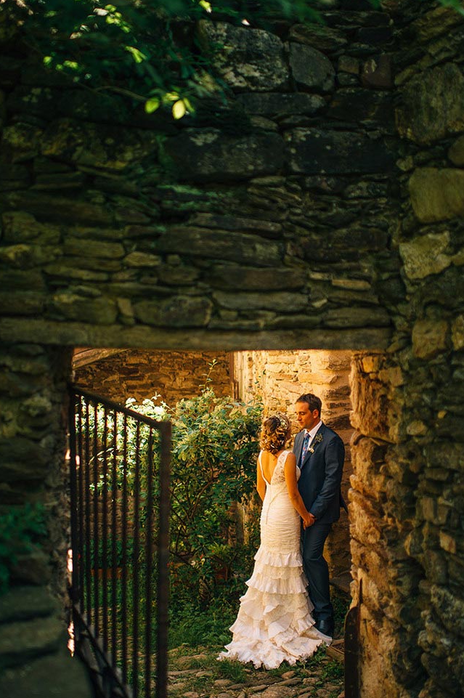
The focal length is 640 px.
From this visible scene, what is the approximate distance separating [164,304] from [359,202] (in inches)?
41.6

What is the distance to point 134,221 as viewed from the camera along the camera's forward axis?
278cm

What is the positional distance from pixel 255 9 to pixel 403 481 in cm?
231

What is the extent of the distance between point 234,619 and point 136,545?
3.02 metres

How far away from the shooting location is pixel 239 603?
18.6 ft

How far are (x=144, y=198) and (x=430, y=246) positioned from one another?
1.31 m

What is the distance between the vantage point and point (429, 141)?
289cm

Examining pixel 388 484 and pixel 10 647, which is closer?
pixel 10 647

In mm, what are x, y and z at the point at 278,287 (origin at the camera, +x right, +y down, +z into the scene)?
(213, -283, 2922)

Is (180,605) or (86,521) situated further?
(180,605)

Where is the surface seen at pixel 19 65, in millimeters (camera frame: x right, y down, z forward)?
(-891, -1190, 2683)

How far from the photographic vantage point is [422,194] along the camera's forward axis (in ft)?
9.61

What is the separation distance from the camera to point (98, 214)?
2750 mm

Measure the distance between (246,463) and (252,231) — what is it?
3462 millimetres

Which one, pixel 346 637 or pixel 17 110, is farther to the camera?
pixel 346 637

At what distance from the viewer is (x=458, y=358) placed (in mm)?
2786

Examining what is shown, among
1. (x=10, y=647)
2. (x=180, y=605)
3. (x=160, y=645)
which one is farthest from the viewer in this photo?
(x=180, y=605)

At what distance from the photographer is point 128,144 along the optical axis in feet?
9.17

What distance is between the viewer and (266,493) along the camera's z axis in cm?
511

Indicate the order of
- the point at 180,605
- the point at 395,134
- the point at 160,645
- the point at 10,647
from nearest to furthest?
the point at 10,647 → the point at 160,645 → the point at 395,134 → the point at 180,605

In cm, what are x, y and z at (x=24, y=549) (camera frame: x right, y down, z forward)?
(-81, 78, 248)

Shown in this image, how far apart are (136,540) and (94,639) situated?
0.80m

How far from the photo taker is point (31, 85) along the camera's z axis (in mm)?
2702
